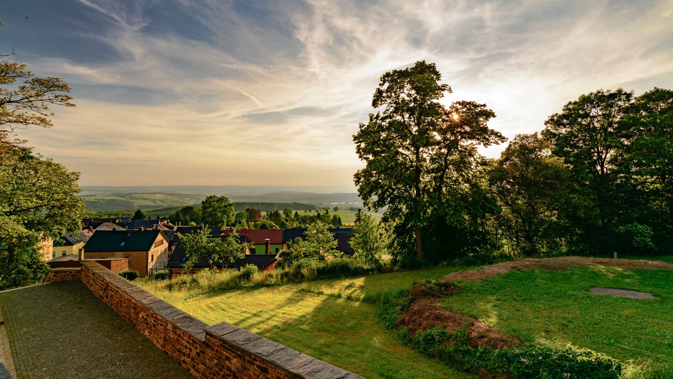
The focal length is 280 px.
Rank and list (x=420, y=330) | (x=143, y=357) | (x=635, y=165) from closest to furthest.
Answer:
(x=143, y=357) < (x=420, y=330) < (x=635, y=165)

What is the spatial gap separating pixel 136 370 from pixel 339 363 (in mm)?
4199

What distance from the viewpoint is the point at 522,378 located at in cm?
544

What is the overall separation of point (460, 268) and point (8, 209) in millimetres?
28185

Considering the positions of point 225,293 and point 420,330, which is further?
point 225,293

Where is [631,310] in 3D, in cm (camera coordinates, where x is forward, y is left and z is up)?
(855, -905, -370)

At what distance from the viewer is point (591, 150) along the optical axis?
23.3 m

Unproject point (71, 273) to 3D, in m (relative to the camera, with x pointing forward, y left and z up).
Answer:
(11.87, 11.30, -3.57)

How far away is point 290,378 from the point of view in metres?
3.43

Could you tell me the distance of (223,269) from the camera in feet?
73.9

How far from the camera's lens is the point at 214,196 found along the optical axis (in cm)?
7938

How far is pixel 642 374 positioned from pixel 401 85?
55.5ft

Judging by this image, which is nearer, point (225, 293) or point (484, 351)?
point (484, 351)

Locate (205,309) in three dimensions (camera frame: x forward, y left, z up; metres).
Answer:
(11.45, 5.37, -4.94)

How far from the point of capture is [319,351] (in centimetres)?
738

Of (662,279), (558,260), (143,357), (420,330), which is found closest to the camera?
(143,357)

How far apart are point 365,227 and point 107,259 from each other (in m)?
17.7

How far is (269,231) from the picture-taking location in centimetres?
6469

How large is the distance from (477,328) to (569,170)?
65.1ft

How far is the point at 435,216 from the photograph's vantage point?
18.3 metres

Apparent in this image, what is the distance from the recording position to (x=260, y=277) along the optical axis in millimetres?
16578

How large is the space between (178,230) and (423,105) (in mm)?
58429

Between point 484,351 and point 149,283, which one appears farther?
point 149,283
